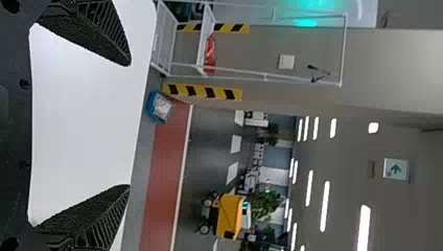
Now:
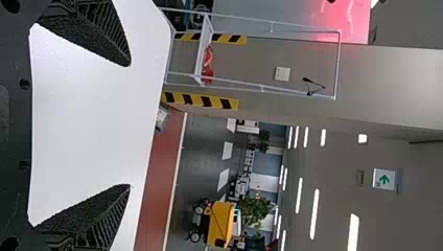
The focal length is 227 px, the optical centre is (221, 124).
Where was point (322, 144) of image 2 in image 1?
[332, 136]
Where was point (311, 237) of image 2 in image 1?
[322, 229]
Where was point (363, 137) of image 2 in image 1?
[373, 126]
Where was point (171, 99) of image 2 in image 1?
[175, 91]
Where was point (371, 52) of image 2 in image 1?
[379, 36]
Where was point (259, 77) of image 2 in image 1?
[263, 66]
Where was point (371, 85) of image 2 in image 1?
[380, 70]
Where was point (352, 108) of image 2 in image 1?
[360, 94]
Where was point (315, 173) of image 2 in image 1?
[325, 164]
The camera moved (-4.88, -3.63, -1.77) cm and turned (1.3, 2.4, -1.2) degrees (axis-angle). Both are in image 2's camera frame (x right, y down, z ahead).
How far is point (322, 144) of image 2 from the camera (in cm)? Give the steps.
Match in image 1: (332, 136)
Lens distortion: small
Corrected for the turn = (332, 136) rotated by (-1.3, -2.4, 1.2) degrees = (320, 143)
Parallax in x = 320 - 322 = -2 px, too small to triangulate
Depth ~ 612.0 cm
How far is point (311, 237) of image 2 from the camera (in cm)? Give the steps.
Match in image 1: (322, 229)
Lens distortion: small
Corrected for the turn = (322, 229) rotated by (-1.3, -2.4, 1.2) degrees = (310, 235)
Parallax in y = 235 - 237 = -2 px, too small to triangulate
Depth ~ 570.9 cm
